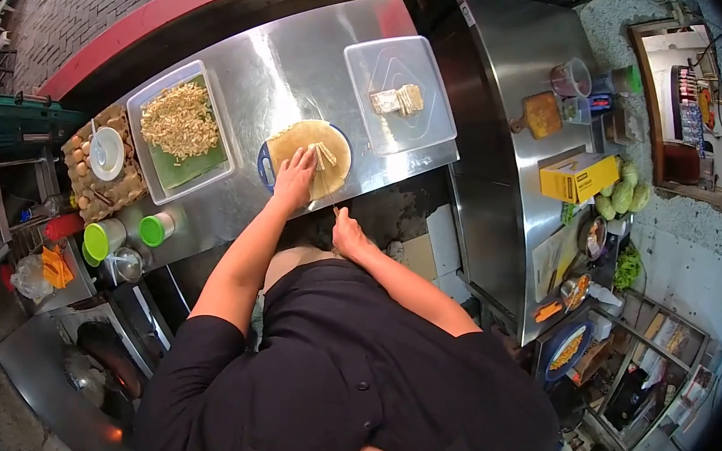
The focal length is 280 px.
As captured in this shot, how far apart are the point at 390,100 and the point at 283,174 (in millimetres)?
356

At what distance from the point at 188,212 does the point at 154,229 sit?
14.0 centimetres

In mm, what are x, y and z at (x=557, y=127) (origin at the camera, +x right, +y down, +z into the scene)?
(774, -362, 827)

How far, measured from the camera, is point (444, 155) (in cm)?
82.9

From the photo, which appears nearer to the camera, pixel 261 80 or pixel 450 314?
pixel 450 314

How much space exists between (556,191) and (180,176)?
1244 mm

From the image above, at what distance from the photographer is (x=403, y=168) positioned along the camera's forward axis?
0.82 meters

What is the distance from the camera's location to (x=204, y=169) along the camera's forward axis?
2.297 feet

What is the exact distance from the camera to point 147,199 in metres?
0.70

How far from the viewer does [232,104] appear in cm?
67.3

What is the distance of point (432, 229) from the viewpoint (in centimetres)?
172.5

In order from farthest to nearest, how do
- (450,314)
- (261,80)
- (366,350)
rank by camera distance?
(261,80)
(450,314)
(366,350)

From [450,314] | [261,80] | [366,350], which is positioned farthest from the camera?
[261,80]

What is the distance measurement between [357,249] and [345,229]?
0.245ft

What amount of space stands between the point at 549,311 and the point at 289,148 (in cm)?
130.0

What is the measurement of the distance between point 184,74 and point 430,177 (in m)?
1.36

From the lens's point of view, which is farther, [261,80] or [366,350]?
[261,80]

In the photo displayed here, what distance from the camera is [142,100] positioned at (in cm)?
60.1

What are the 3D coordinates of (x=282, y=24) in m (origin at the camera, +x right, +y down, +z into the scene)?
(-0.221, -0.591, 0.633)

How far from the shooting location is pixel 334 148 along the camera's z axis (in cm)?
74.6

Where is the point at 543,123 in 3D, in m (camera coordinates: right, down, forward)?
(0.677, -0.358, 0.803)

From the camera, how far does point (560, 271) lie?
99.5 centimetres
